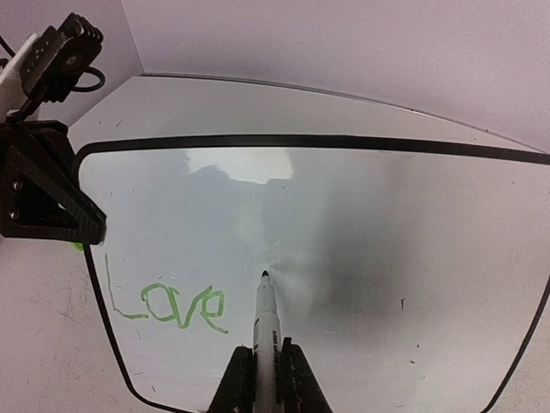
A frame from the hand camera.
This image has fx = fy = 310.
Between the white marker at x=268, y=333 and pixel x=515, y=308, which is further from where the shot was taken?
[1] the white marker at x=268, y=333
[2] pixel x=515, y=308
[2]

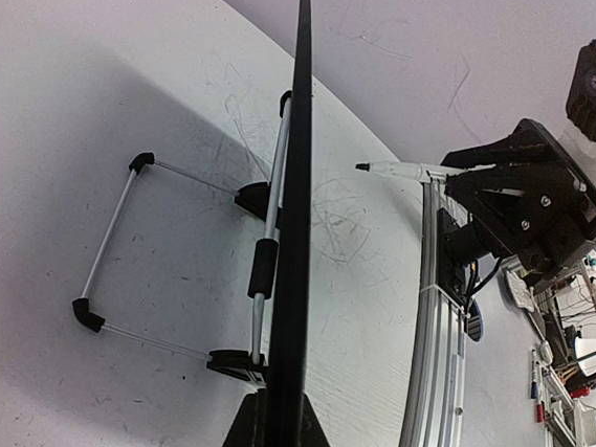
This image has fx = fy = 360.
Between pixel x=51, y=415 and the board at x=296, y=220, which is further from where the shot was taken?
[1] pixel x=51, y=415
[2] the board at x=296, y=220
[1]

